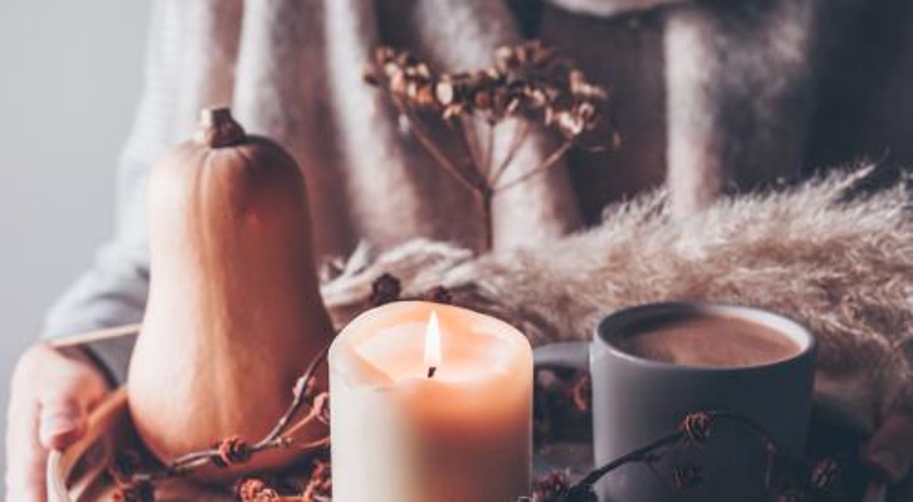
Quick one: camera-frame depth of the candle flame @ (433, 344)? Looking through the camera, the candle flame @ (433, 344) is about 61 centimetres away.
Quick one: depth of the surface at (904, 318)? Looking through the camera, the surface at (904, 318) is about 73 centimetres away.
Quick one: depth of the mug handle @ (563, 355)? Looking through the camera, the mug handle @ (563, 355) is about 70 centimetres away.
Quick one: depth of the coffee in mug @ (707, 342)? Looking through the camera, the coffee in mug @ (707, 342) is about 67 centimetres away.
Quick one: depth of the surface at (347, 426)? Looking through the camera, the surface at (347, 426) is about 60 centimetres away.
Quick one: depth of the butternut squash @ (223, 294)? Looking through the camera, the butternut squash @ (223, 294) is about 71 centimetres away.
